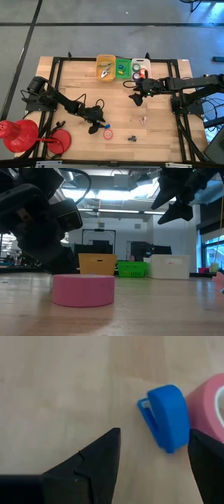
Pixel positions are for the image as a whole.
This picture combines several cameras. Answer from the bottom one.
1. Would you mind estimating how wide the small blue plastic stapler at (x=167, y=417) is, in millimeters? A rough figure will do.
25 millimetres
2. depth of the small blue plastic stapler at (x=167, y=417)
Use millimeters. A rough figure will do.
109 millimetres
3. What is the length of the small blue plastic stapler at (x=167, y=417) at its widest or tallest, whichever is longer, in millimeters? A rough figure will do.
36 millimetres
